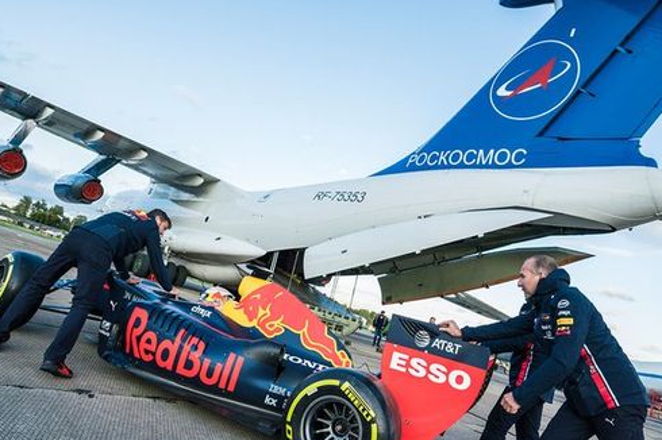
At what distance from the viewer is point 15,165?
35.9 feet

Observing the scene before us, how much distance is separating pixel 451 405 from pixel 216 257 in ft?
31.8

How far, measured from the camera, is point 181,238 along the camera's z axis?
12140 mm

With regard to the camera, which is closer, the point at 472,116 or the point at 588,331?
the point at 588,331

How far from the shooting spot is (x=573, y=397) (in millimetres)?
2696

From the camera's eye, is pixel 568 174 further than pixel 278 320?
Yes

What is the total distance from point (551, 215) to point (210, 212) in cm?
912

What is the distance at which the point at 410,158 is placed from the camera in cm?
836

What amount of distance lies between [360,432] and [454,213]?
5191 mm

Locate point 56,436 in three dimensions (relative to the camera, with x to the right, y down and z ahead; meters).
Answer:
(-1.39, 1.10, 2.29)

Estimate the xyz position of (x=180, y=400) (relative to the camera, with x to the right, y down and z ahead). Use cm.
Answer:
(-119, 143, 356)

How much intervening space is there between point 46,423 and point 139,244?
1.81m

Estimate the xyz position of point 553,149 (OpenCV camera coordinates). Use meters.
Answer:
(3.33, -1.06, 6.56)

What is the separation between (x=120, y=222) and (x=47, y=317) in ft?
7.19

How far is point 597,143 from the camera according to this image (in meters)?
6.24

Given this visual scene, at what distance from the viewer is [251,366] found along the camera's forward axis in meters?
3.04

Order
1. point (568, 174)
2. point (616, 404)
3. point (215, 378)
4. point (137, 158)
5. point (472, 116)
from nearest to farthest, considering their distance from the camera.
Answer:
point (616, 404) < point (215, 378) < point (568, 174) < point (472, 116) < point (137, 158)

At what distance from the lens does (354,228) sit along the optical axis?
856cm

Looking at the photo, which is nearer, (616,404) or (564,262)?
(616,404)

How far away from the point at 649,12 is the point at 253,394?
7.38 metres

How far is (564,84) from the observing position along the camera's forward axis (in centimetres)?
657

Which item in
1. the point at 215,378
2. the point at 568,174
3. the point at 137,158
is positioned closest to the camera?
the point at 215,378

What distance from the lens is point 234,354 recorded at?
3.11 meters
